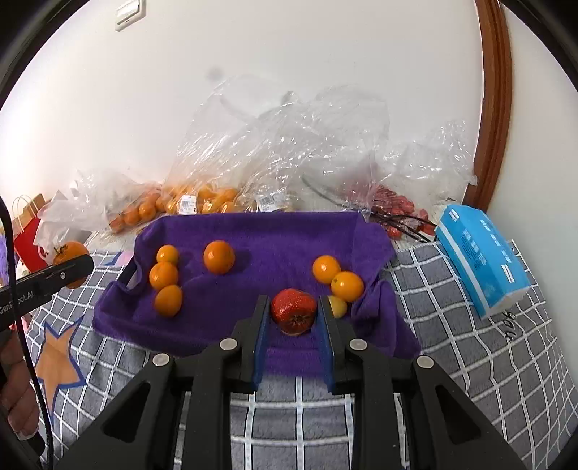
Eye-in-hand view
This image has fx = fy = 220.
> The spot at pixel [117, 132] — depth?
0.361 metres
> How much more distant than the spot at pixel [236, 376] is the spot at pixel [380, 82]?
0.246 metres
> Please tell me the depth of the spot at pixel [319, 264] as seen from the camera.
0.247 metres
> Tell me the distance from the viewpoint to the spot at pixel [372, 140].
0.243 metres
